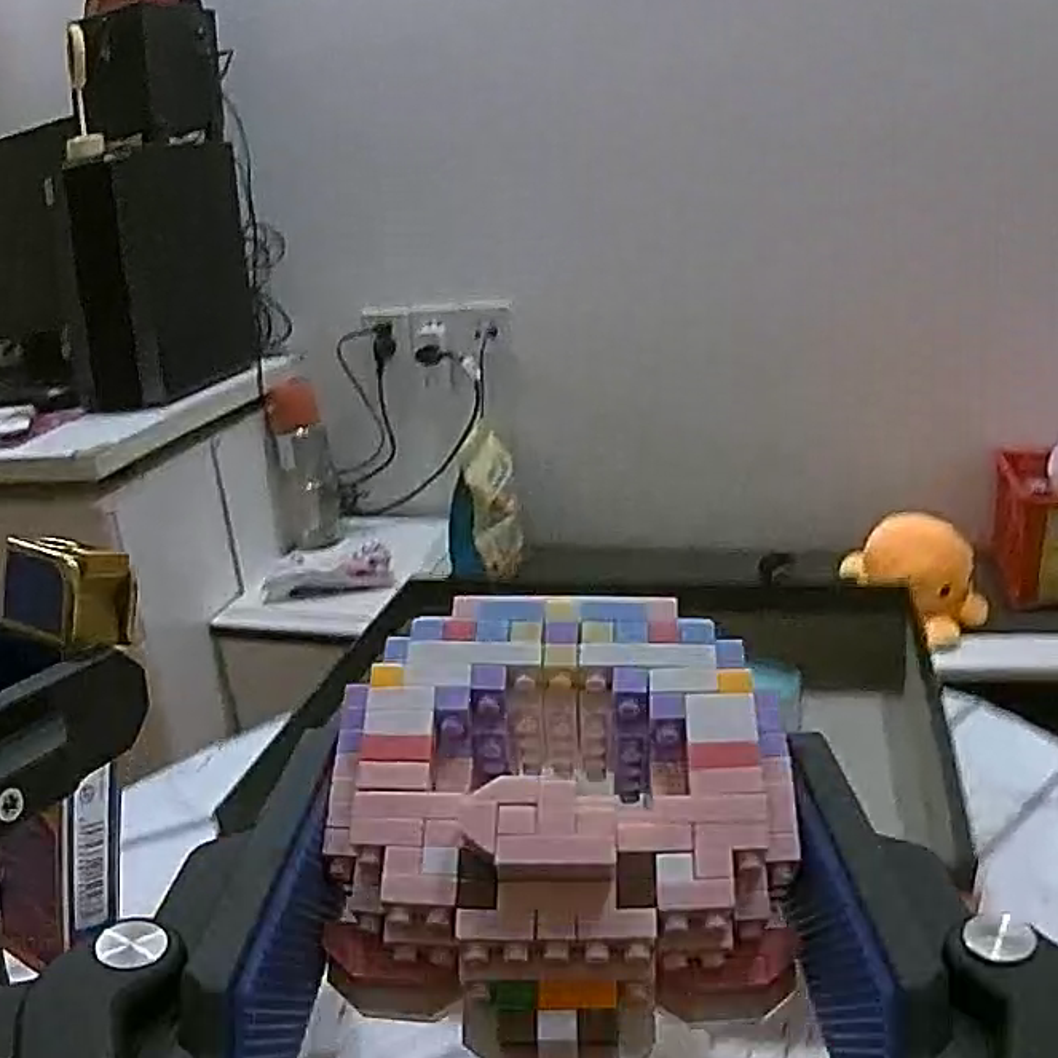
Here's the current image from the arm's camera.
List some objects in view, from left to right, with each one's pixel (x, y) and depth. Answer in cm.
black speaker: [158, 305], 129.2 cm
black storage tray: [860, 658], 50.2 cm
orange plush toy: [923, 554], 115.9 cm

